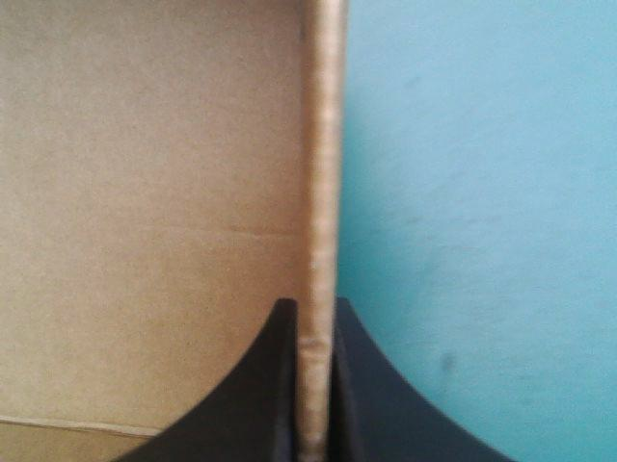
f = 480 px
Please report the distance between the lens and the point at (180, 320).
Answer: Estimated at 0.181 m.
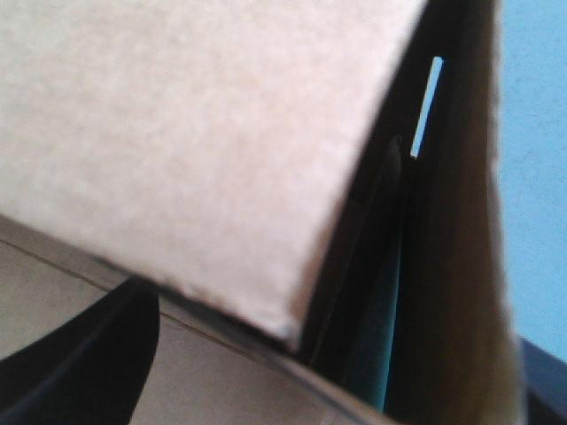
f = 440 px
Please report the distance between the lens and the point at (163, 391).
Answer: Estimated at 0.220 m.
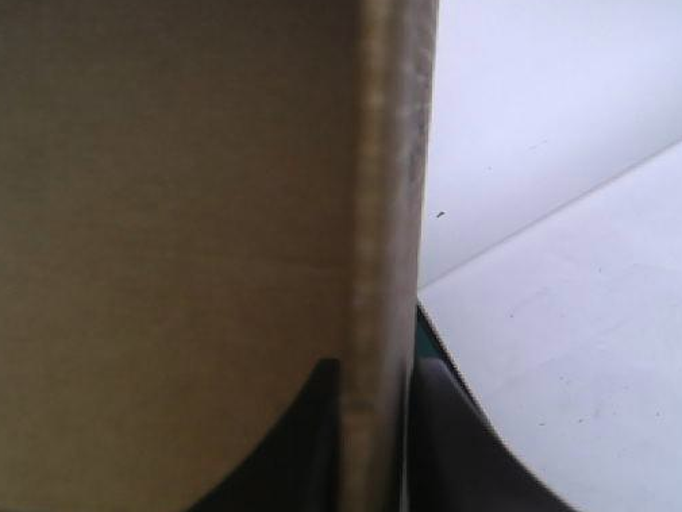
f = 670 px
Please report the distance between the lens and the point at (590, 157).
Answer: Estimated at 0.526 m.
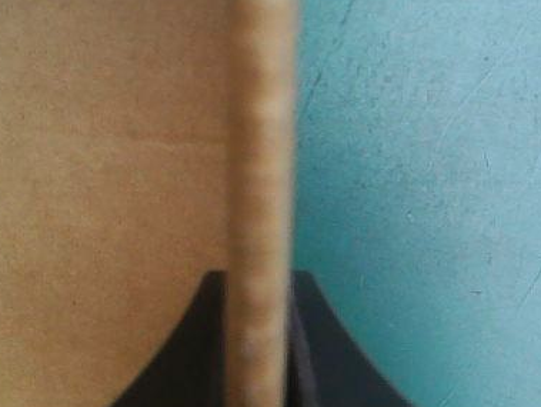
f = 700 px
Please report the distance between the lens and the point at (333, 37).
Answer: Estimated at 0.387 m.
